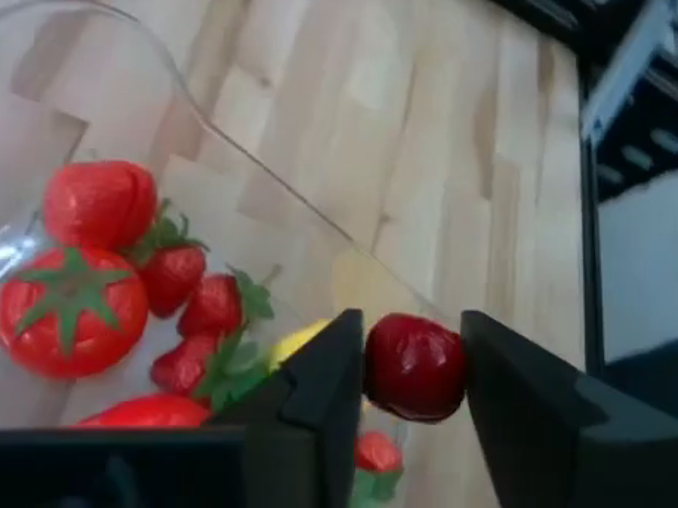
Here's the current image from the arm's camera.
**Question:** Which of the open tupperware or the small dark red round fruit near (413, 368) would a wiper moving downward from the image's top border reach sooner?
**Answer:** the open tupperware

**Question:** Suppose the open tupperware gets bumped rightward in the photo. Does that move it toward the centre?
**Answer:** yes

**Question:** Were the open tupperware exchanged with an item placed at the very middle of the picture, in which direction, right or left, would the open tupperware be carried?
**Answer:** right

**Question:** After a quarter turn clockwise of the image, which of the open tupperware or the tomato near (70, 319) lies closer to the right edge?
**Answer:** the open tupperware

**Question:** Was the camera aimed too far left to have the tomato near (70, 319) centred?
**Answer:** no

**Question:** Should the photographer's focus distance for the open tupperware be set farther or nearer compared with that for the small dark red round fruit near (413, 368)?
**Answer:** farther

